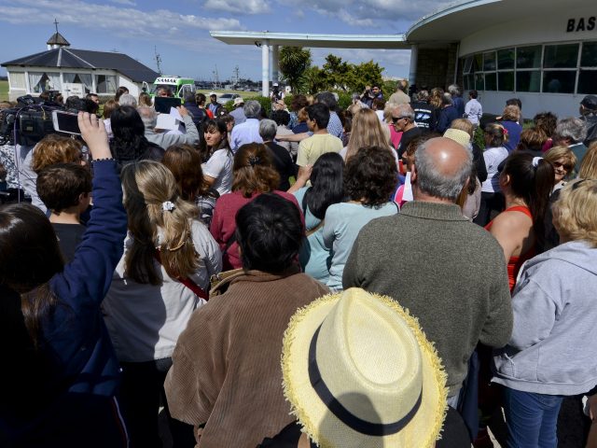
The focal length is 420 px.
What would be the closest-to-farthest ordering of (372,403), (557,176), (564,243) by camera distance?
(372,403) → (564,243) → (557,176)

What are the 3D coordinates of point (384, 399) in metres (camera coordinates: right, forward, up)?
(0.23, 1.11, -0.47)

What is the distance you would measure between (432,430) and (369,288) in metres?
0.81

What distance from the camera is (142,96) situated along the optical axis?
27.1 feet

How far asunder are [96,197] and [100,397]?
0.84 meters

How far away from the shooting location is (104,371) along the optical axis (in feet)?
5.87

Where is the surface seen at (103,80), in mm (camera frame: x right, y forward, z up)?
(-22991, 48906, 16846)

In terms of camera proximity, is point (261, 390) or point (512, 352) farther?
point (512, 352)

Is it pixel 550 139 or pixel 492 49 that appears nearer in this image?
pixel 550 139

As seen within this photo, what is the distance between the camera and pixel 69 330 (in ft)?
5.02

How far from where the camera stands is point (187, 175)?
3479 millimetres

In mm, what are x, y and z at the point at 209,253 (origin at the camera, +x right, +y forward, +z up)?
(-549, 2561, -181)

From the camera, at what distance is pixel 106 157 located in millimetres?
1835

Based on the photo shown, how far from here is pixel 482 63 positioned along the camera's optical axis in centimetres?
1872

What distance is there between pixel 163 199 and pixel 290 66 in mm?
36859

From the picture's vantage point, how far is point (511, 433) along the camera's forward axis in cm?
233

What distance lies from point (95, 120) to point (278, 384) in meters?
1.44

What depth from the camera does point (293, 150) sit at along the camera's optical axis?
7.07 meters

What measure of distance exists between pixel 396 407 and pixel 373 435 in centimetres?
11

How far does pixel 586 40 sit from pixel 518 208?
41.7 ft

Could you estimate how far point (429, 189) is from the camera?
198 cm

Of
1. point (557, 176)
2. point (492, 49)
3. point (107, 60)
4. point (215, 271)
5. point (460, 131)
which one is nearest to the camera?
point (215, 271)
